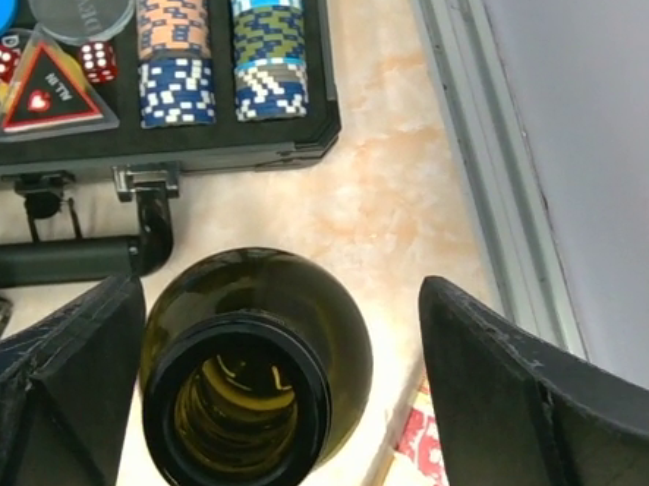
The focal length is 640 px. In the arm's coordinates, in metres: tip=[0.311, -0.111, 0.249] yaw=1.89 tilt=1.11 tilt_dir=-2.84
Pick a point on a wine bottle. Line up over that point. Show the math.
Wine bottle: pixel (255, 343)
Where the gripper would land: (275, 299)
Offset right in the picture ≈ -0.004 m
Offset up in the picture ≈ -0.013 m
Picture right, in the arm's axes = (cos(yaw), sin(yaw)) = (cos(1.89), sin(1.89)) = (-0.314, 0.949)
Picture up, in the arm's axes = (-sin(yaw), cos(yaw)) = (-0.949, -0.314)
Move = offset right × picture right + offset up × picture up = -0.004 × (-0.314, 0.949) + (-0.013) × (-0.949, -0.314) = (0.014, 0.000) m
New position = tip + move = (0.311, -0.111) + (0.014, 0.000) = (0.325, -0.111) m
Length of the move = √(0.014² + 0.000²) = 0.014 m
Lined up before the move (within 0.02 m)? 0.014 < 0.02, so yes
